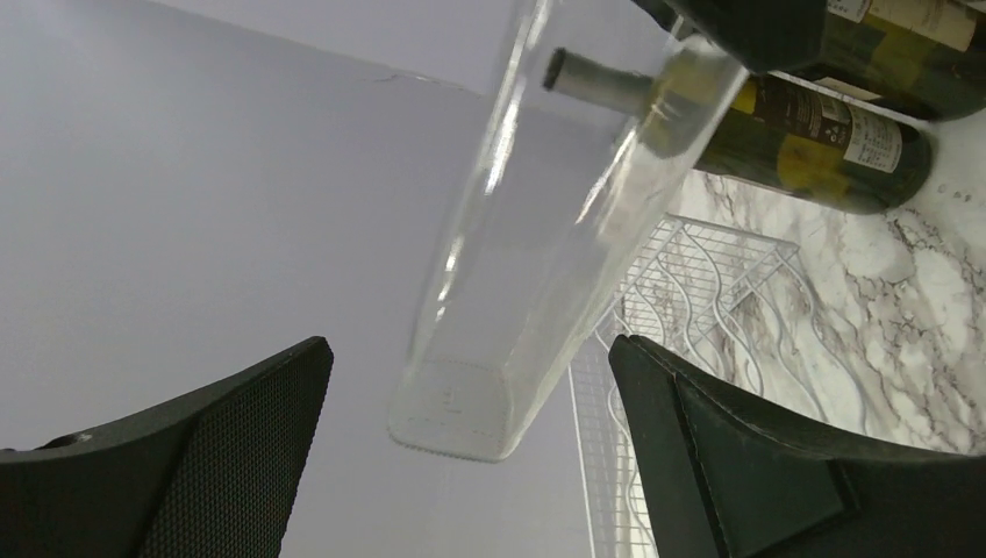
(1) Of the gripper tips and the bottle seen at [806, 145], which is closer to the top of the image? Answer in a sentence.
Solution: The bottle seen at [806, 145] is closer to the top edge than the gripper tips.
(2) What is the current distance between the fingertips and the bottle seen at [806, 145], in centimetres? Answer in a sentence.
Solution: Measured from the fingertips, the bottle seen at [806, 145] is 30.5 centimetres away.
